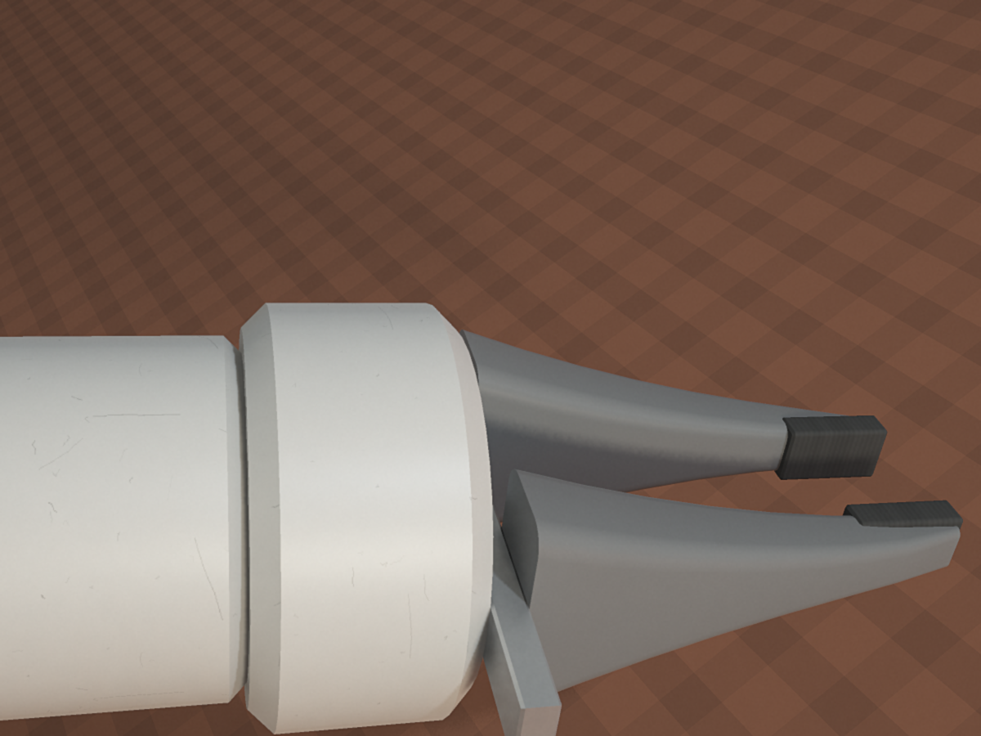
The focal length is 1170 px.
* **the point at (269, 572) compared to the point at (754, 428), nearer:** The point at (269, 572)
* **range to the point at (727, 419):** 233 millimetres
* **nearer the camera, the point at (727, 563) or the point at (780, 429):** The point at (727, 563)
* **the point at (104, 642) z-depth:** 170 millimetres
* **distance the point at (780, 429) to the point at (754, 428):** 6 millimetres
* **sensor-to-point at (296, 540) distance:** 167 millimetres
